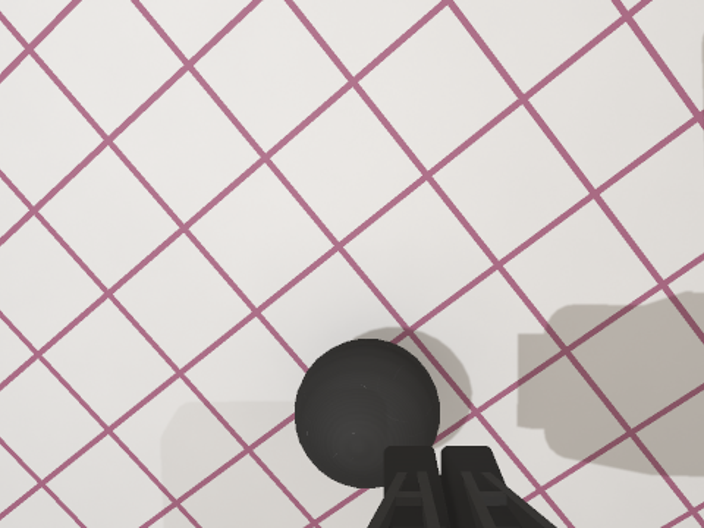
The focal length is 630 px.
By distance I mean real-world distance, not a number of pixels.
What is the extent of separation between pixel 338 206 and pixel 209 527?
12.5cm

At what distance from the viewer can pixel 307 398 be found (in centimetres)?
17.6

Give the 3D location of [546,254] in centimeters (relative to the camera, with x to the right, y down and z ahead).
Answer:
(5.9, -0.3, 19.1)

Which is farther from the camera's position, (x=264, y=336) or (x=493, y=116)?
(x=264, y=336)

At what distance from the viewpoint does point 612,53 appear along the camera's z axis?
176 millimetres

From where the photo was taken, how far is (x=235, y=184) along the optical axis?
0.199 m

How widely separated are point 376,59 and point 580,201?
7.3 cm

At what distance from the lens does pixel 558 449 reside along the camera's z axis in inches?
8.08

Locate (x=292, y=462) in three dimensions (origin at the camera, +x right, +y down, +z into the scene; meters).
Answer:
(-0.020, 0.068, 0.219)

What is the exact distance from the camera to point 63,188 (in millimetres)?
206

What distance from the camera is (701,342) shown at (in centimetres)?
19.1

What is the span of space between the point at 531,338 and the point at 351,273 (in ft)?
0.198

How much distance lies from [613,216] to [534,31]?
0.059m

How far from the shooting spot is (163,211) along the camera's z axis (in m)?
0.204

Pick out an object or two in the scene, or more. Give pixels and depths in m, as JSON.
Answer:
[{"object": "ball", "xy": [364, 409], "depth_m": 0.167}]

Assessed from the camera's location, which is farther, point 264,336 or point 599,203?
point 264,336

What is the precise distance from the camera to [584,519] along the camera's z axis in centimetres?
21.0
